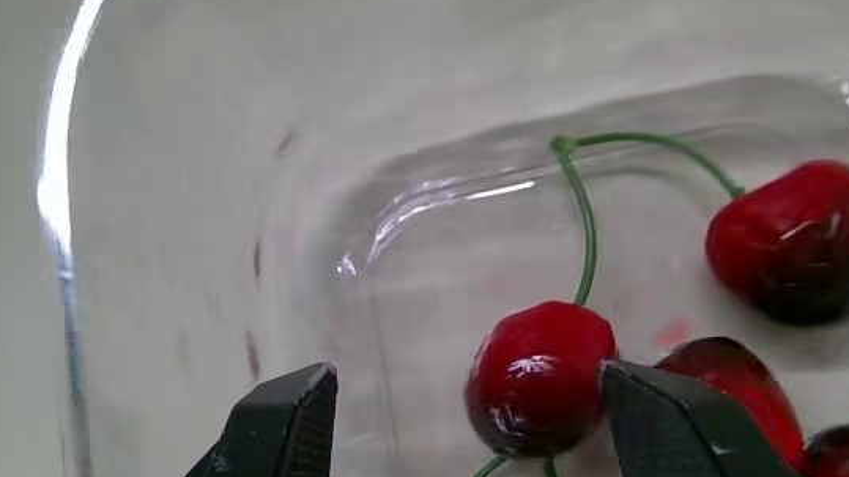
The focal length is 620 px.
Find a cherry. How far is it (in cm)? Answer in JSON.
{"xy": [811, 244], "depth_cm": 10.4}
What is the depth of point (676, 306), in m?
0.128
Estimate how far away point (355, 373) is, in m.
0.140
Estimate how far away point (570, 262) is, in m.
0.134
